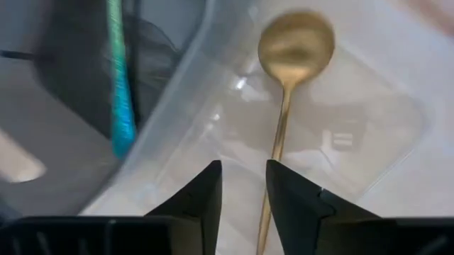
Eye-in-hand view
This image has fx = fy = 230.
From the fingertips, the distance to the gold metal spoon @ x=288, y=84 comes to 5.4 centimeters.
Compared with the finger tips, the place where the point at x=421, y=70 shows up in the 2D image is higher.
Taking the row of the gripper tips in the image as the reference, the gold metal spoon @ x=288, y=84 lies above it.
